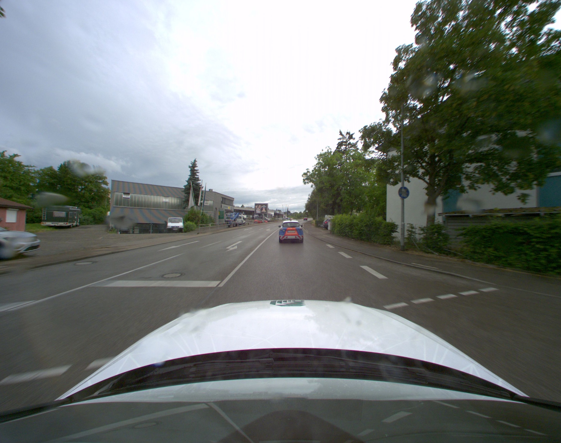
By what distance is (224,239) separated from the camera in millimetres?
16520

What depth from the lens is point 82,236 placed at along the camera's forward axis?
1834 centimetres

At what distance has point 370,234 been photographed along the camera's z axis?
44.4 ft

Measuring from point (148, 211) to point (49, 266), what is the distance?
34.6 metres

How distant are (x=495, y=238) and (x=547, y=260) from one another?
49.1 inches

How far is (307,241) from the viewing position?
14957 mm

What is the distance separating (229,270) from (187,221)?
2631 cm

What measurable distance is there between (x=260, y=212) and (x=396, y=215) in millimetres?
44972

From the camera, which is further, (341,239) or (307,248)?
(341,239)

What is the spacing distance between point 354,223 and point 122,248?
1474 cm

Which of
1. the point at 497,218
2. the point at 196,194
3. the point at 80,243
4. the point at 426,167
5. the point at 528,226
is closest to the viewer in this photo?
the point at 528,226

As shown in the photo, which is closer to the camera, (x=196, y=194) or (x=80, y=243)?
(x=80, y=243)

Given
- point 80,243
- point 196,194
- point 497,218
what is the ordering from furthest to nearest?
point 196,194 > point 80,243 > point 497,218

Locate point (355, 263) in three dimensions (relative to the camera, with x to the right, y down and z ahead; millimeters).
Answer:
(2544, 1500, 7458)

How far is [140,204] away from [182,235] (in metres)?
22.6

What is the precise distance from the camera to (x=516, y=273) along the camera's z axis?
6.10 m

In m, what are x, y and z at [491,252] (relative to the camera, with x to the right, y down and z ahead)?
(6.88, 1.06, 6.97)

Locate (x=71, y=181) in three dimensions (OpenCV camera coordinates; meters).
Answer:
(-45.00, -8.16, 44.39)

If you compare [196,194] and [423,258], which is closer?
[423,258]

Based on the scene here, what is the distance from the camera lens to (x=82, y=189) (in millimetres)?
46735

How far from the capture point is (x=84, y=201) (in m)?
45.7

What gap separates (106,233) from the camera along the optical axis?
22.8m

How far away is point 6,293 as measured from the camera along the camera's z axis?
14.9 ft
